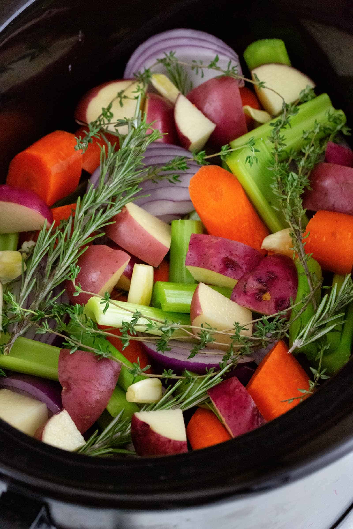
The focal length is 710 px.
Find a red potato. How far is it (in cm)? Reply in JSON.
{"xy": [86, 385], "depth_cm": 41.4}
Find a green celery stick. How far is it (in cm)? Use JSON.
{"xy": [296, 126], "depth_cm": 50.1}
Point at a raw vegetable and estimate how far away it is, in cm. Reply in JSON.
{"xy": [184, 54], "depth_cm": 52.9}
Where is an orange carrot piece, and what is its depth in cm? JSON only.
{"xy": [226, 207], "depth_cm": 47.0}
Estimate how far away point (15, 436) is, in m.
0.35
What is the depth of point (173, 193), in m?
0.48
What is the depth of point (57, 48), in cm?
49.3
